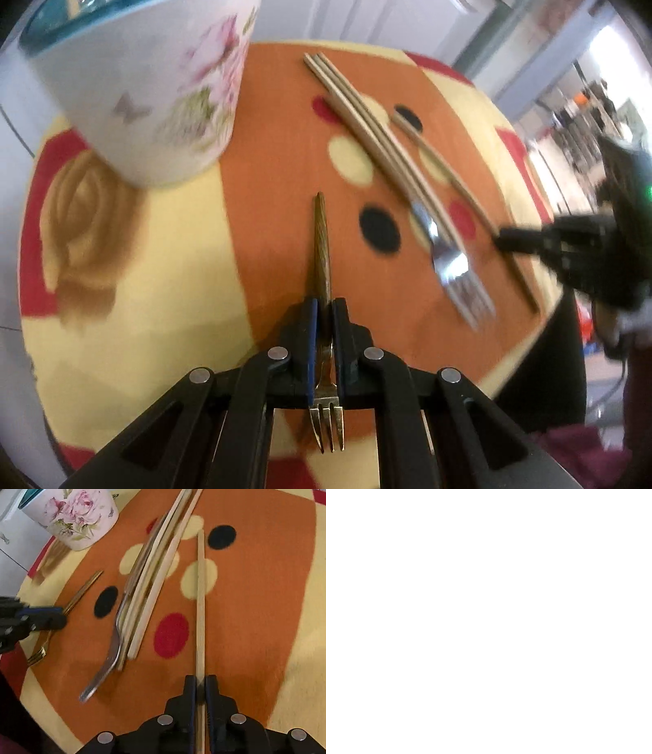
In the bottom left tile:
1. Pixel (214, 638) is how far from the camera?
Approximately 13.2 centimetres.
2. Depth of the single chopstick at (201, 599) from the viewer?
I'd estimate 14.6 centimetres.
3. Work out how far pixel (273, 637) is from the camera's viewpoint.
The depth is 11.6 centimetres.
4. Less than 40 centimetres between the lens and the silver fork at (115, 642)?
yes
5. Say how far the silver fork at (115, 642) is from the single chopstick at (201, 599).
Somewhere around 7.7 centimetres.
6. For pixel (225, 560) and pixel (98, 752), which is farther from the camera?
Pixel (225, 560), it's more distant.
7. I'd like the distance from the camera to pixel (110, 530).
About 24.2 centimetres.
8. closest to cam between pixel (37, 610) and pixel (130, 692)?
Looks like pixel (130, 692).
